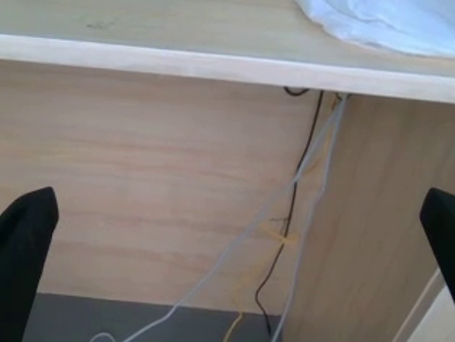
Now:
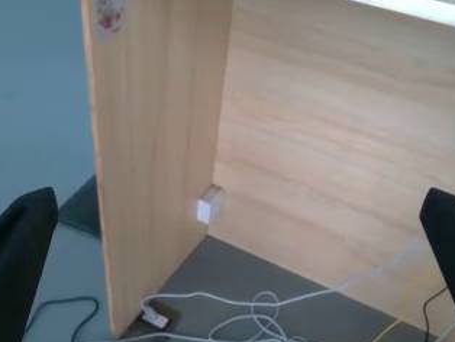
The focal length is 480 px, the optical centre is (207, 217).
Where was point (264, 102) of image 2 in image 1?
[20, 138]
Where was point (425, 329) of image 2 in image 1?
[262, 313]
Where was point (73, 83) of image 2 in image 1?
out of view
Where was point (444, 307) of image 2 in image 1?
[275, 289]
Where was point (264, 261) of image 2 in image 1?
[89, 300]
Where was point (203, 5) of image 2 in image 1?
out of view
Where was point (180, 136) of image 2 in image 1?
out of view
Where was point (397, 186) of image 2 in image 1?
[193, 191]
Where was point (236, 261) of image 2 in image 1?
[58, 311]
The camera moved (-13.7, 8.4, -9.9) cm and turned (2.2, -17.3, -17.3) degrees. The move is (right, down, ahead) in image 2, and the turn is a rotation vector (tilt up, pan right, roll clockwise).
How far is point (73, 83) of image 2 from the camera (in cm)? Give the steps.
Same point in image 1: out of view, so can't triangulate
Depth by eye ≈ 183.9 cm
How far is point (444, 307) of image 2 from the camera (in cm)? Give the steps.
Same point in image 1: (275, 289)
Lens distortion: small
With the camera's turn undone = (275, 289) rotated by (-2.2, 17.3, 17.3) degrees = (402, 357)
Shift in y = 357 - 307 = 50 px
Pixels from centre = 357 - 217 = 140 px
Depth = (focal length * move down - pixels from centre * move ahead) / shift = (480 * 8.4 - 140 * (-9.9)) / 50 = (4032 - (-1386)) / 50 = 5418 / 50 = 108.4 cm
